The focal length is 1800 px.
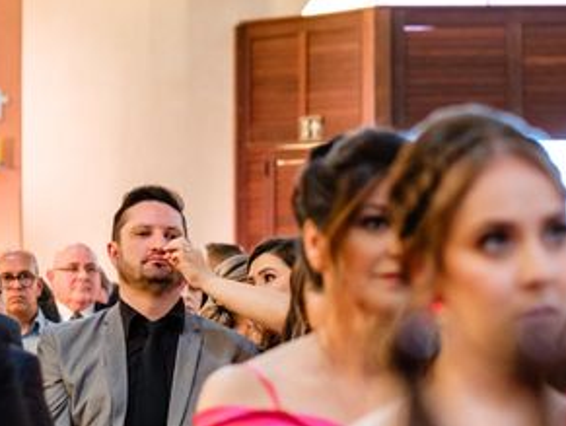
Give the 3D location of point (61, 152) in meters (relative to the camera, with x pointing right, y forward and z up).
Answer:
(-1.71, 13.86, 0.47)

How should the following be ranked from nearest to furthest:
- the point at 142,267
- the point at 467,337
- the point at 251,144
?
the point at 467,337
the point at 142,267
the point at 251,144

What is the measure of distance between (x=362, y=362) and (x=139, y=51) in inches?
424

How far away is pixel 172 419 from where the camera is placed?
6.74m

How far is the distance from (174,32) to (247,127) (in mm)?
964

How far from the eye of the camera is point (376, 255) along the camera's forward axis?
337 centimetres

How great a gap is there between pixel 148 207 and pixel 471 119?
4329mm

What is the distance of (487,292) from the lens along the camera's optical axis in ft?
8.50

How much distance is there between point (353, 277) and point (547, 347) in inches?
92.1

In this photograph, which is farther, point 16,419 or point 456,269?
point 16,419

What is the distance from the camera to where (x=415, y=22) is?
12.9 meters

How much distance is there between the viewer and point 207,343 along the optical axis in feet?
22.4

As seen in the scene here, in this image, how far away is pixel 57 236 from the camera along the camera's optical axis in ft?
45.2

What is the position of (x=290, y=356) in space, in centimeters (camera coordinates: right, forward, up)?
(2, 346, -28)

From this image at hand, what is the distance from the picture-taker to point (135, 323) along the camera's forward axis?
6.87 m

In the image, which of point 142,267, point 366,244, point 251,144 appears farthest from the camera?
point 251,144

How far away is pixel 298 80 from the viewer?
13303 mm

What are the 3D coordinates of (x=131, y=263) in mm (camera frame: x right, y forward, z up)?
(-578, 6853, -192)

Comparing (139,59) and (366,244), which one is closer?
(366,244)

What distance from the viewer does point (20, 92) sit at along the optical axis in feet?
44.7

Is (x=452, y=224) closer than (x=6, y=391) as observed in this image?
Yes

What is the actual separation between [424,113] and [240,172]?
154cm

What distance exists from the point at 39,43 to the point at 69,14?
32 centimetres
